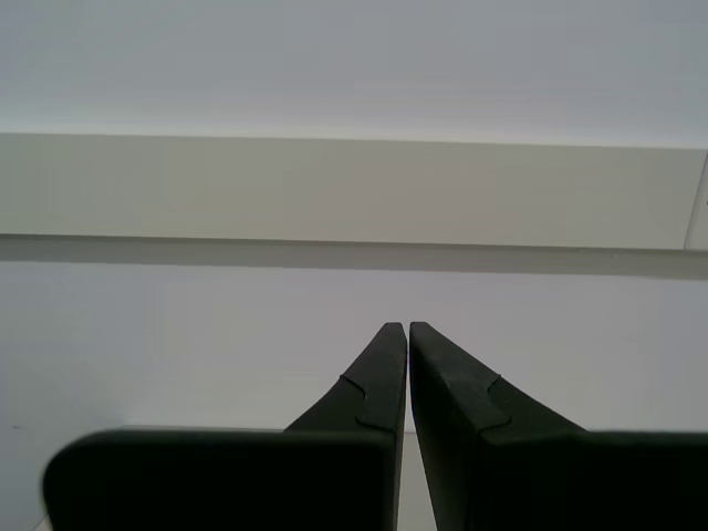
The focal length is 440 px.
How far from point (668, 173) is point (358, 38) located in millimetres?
369

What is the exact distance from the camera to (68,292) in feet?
1.62

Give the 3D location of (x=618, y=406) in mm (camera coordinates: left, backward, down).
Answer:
(-360, -605, 187)

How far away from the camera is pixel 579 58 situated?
446 millimetres

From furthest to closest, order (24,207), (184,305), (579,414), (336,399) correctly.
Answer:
(579,414) > (184,305) > (24,207) > (336,399)

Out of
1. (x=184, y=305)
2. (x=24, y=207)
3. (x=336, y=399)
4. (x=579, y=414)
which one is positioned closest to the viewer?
(x=336, y=399)

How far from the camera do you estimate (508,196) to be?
47.5 cm

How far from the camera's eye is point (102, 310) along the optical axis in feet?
1.66

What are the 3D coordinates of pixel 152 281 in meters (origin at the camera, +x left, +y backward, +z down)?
(0.241, -0.498, 0.010)

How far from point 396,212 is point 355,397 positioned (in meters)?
0.41

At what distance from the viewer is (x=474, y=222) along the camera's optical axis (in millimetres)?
480

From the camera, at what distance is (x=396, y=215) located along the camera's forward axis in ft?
1.54

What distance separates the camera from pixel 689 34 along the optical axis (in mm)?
445

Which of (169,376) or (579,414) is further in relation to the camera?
(579,414)

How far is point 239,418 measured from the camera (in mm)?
558

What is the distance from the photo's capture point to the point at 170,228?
447 mm

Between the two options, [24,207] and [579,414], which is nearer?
[24,207]

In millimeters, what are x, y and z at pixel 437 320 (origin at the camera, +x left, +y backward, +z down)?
(-93, -540, 59)

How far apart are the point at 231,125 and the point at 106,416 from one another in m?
0.39

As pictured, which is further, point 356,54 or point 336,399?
point 356,54

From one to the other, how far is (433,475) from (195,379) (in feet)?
1.69

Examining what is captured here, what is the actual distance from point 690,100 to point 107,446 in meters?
0.60

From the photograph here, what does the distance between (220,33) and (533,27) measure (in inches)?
12.32
